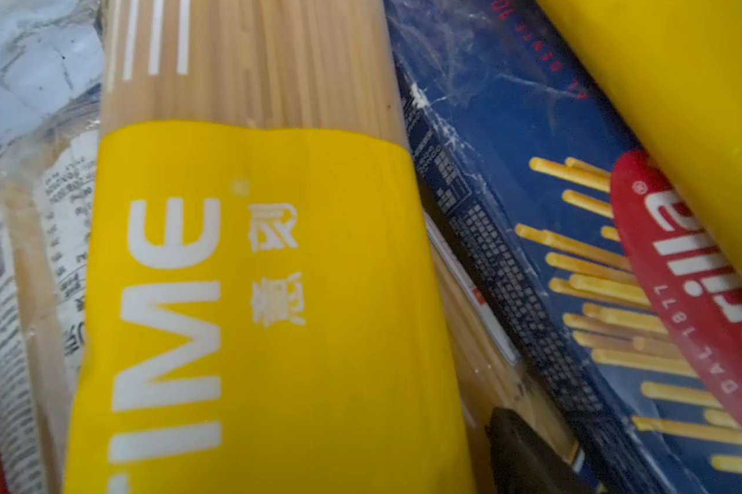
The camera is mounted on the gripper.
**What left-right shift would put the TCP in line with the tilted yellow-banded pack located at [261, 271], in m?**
left 0.013 m

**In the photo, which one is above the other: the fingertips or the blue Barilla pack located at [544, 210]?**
the blue Barilla pack located at [544, 210]

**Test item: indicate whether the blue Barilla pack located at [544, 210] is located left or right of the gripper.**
right

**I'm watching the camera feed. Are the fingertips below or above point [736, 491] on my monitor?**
above

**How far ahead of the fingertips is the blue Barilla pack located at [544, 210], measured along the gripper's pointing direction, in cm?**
about 3.1 cm

